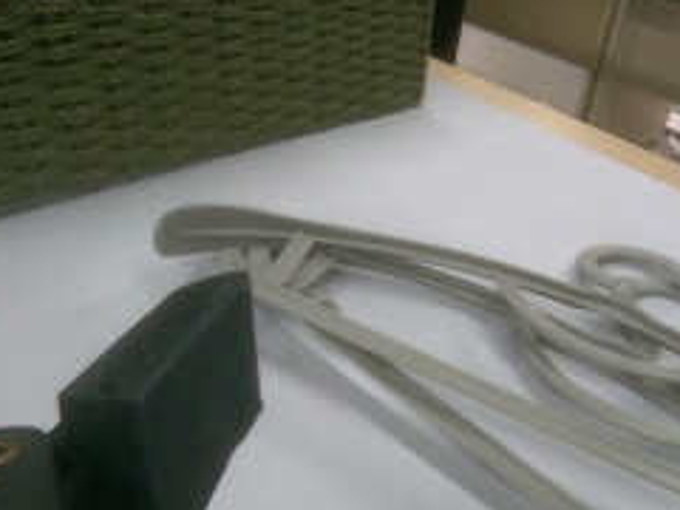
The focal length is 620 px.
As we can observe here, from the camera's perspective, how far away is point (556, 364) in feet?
0.93

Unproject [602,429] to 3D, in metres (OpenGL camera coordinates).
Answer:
(0.112, -0.074, -0.248)

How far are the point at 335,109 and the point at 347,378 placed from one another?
0.27m

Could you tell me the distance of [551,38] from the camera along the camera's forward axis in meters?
1.80

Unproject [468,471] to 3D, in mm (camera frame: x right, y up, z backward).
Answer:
(51, -85, -234)

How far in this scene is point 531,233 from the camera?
376 millimetres

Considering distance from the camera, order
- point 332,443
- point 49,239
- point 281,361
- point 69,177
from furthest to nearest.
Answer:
point 69,177 → point 49,239 → point 281,361 → point 332,443

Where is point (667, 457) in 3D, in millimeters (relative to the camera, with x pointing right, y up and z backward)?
(134, -83, -235)

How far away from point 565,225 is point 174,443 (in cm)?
35.6

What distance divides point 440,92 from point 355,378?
0.37 m

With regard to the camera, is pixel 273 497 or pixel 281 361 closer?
pixel 273 497

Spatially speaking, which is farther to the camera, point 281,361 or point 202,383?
point 281,361

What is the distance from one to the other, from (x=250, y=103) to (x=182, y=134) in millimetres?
52

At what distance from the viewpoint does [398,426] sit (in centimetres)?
25.3

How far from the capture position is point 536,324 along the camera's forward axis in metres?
0.29

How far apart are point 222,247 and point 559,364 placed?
0.596 feet

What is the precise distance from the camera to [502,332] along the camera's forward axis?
11.77 inches

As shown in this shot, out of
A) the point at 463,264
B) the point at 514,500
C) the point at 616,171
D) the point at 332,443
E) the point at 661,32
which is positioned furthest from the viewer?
the point at 661,32

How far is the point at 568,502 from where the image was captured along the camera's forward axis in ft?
0.71

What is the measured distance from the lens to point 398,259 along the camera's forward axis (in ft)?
1.08

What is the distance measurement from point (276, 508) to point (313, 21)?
0.33 metres

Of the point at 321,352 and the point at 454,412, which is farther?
the point at 321,352

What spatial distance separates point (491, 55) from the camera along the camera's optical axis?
2.24m
